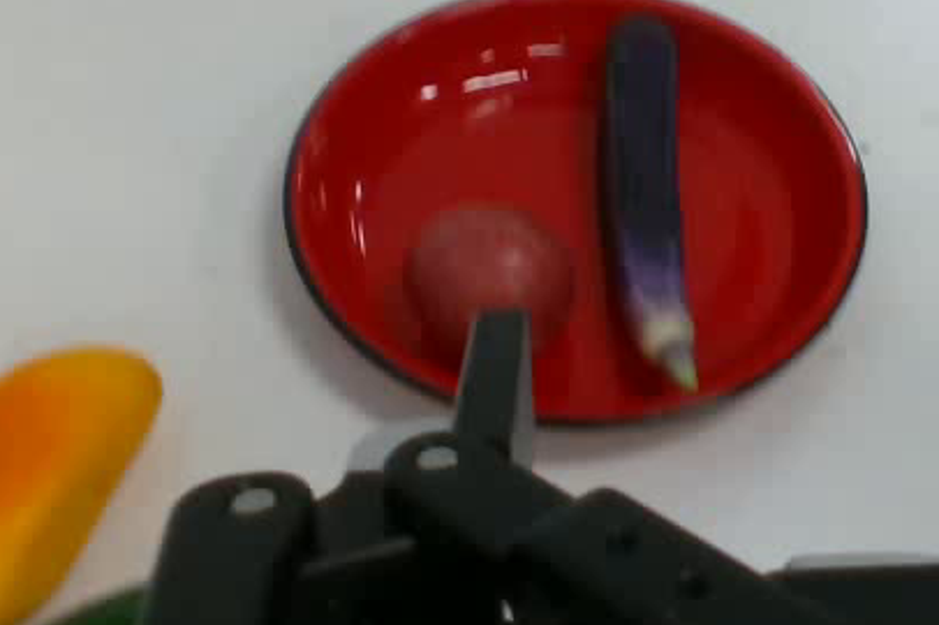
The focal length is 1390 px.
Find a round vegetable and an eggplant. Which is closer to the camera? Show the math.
Round vegetable: pixel (489, 265), depth ≈ 51.5 cm
Eggplant: pixel (644, 186), depth ≈ 57.8 cm
Depths: 51.5 < 57.8
Closer: round vegetable
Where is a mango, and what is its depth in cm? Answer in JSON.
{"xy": [8, 501], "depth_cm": 45.7}
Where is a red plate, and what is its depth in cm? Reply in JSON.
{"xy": [771, 177], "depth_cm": 62.5}
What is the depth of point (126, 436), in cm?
48.9
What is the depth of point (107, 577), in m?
0.480
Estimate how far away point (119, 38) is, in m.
0.681
